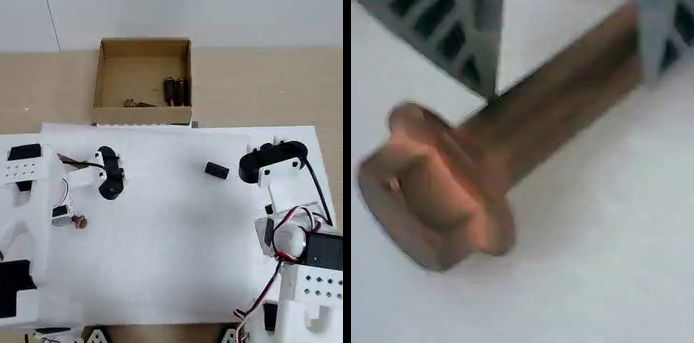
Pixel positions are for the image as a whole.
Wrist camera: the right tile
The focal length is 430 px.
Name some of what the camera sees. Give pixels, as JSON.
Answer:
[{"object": "copper bolt", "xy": [485, 155]}]

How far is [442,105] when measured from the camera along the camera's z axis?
13.9cm

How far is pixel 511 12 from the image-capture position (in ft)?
0.431

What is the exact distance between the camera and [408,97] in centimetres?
13.7

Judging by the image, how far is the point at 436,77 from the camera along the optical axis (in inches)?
5.34

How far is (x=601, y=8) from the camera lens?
135mm

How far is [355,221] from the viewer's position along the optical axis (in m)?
0.151
